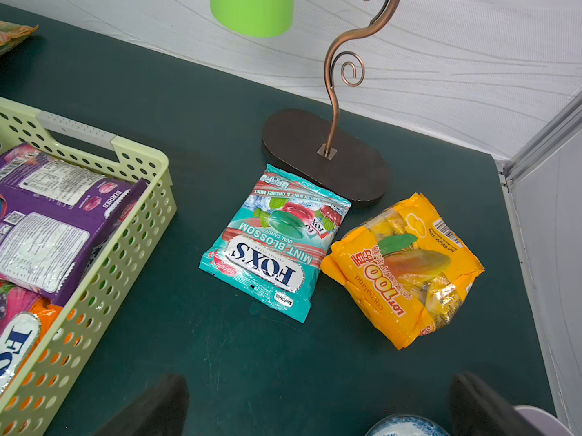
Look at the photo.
1. Pick whichever of the yellow packet @ column 404, row 265 and the purple packet @ column 28, row 221 is closer to the fingertips.
the yellow packet
2. The basket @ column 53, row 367: left or right of the hand?
left
